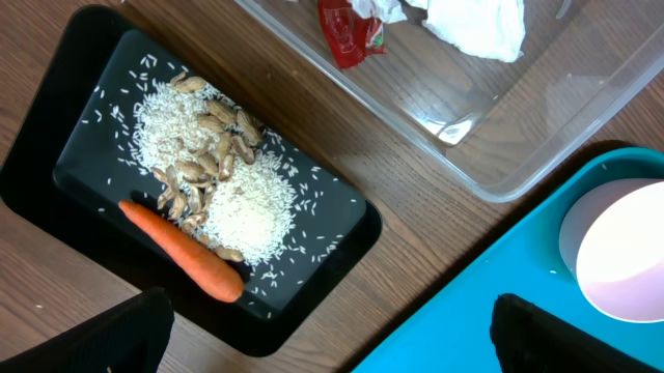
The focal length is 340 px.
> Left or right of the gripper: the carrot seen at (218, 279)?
Left, as far as I can tell.
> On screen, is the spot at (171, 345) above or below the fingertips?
In the photo, the spot at (171, 345) is below the fingertips.
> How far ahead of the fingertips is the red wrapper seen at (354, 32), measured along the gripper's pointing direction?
7.0 in.
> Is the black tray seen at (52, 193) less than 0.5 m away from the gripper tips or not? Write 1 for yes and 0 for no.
1
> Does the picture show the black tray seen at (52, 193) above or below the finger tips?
In the picture, the black tray seen at (52, 193) is above the finger tips.
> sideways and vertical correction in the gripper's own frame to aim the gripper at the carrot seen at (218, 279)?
The gripper should go 4.1 in left and 5.4 in down.
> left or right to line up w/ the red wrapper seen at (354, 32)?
Right.
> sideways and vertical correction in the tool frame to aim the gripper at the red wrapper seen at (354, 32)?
Move 0.6 in right and 2.6 in up.
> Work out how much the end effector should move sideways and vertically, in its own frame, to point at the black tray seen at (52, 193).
It's 9.9 in left and 2.5 in down.
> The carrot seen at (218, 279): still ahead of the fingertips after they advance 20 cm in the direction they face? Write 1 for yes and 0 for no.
0
